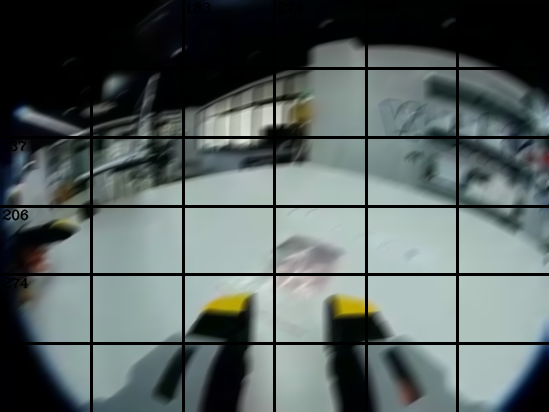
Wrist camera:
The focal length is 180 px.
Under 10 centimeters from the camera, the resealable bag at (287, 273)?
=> nope
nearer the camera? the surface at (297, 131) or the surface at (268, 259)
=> surface at (268, 259)
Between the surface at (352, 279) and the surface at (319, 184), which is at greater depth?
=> surface at (319, 184)
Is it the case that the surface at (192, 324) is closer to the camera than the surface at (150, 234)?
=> yep
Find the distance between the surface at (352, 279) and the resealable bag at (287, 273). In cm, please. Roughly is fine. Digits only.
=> 8
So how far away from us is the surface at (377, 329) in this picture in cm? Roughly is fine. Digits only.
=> 6
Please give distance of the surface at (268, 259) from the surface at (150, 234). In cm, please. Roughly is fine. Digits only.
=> 22
